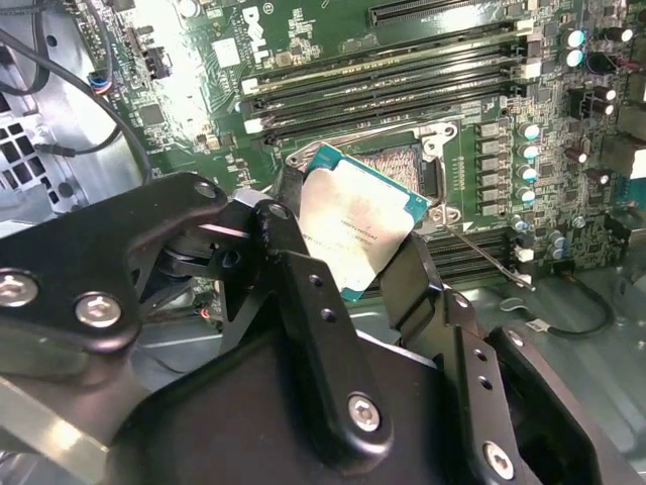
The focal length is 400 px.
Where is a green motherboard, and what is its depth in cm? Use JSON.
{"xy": [476, 101], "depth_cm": 22.7}
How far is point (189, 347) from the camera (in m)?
0.303
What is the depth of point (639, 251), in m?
0.251
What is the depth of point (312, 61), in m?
0.218
